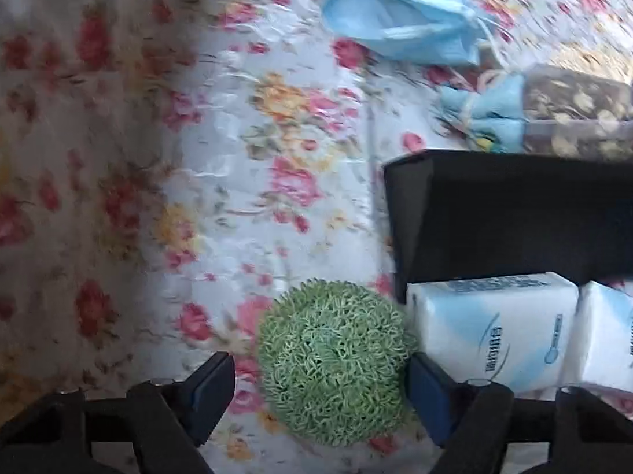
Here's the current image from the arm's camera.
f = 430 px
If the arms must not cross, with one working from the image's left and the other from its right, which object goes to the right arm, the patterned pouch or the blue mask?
the patterned pouch
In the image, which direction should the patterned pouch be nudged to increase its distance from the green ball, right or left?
right
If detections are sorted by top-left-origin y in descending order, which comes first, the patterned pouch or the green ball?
the green ball
